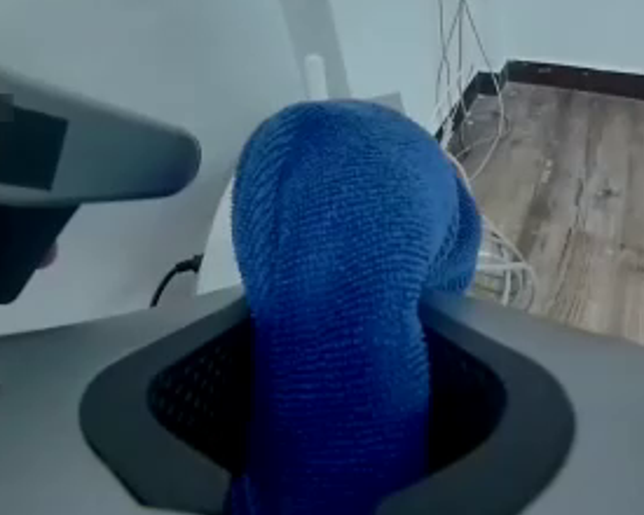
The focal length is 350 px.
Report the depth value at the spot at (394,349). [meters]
about 0.086 m
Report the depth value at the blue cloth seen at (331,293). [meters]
about 0.085 m
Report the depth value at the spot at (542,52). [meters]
about 0.876 m
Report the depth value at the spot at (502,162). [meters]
about 0.820 m
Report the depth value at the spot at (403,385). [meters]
about 0.089 m
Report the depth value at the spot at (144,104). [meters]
about 0.426 m
